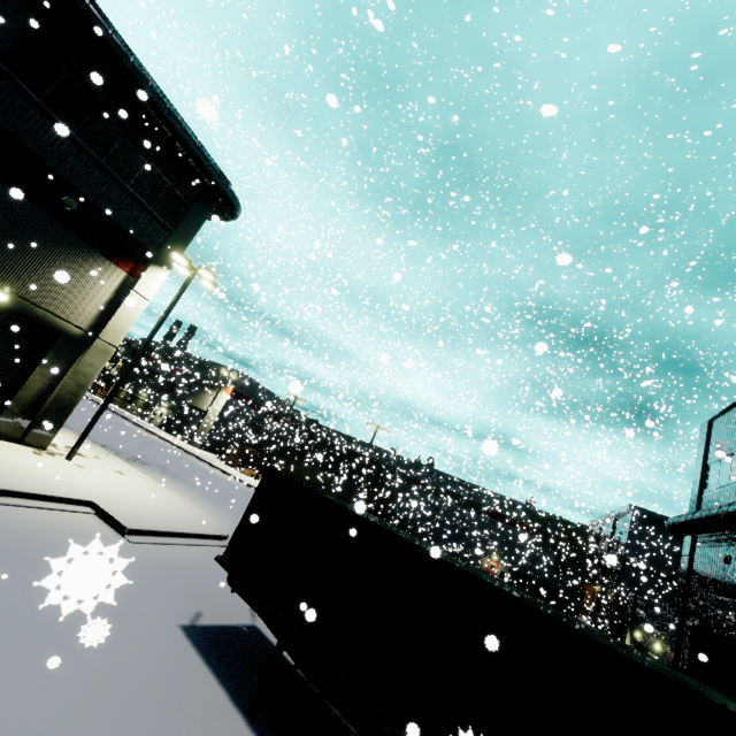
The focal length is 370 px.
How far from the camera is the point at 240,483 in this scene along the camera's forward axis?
33.8m

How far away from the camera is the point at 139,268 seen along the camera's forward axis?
1658cm

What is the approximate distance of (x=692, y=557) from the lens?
728 inches

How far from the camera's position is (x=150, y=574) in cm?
940

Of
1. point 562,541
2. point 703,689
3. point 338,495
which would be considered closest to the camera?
point 703,689

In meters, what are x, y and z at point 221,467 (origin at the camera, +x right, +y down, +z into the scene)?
(-14.72, 9.98, 36.94)

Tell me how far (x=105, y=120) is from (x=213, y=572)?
1707 centimetres

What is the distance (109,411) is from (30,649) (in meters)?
46.4

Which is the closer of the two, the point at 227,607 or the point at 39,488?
the point at 227,607

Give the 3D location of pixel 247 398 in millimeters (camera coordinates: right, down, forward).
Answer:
(-16665, 4226, 51031)

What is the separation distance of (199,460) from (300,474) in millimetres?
14019

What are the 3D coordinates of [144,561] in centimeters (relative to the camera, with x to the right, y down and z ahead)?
(-605, 524, 995)

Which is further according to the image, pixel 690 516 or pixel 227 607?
pixel 690 516

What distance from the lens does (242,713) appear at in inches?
242

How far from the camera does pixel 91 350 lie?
50.9ft

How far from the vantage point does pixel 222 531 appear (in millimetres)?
14891

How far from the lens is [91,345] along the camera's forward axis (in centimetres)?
1548

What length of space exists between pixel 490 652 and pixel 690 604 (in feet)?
66.3

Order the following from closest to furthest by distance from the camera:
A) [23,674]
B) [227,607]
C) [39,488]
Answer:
[23,674]
[227,607]
[39,488]

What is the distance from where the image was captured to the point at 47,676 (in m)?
5.17

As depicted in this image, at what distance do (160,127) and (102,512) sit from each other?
581 inches

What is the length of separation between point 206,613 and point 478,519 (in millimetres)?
49880
